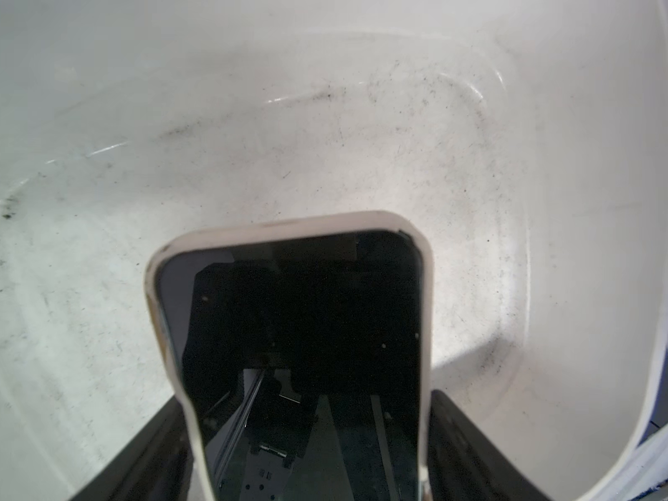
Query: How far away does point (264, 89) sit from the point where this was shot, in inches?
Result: 6.0 in
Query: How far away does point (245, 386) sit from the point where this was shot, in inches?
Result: 3.5 in
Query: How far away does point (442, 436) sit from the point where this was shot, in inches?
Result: 2.8 in
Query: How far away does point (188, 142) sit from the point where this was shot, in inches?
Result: 5.9 in
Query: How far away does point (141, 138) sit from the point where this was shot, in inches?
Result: 5.6 in
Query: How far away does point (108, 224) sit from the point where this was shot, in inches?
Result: 5.8 in
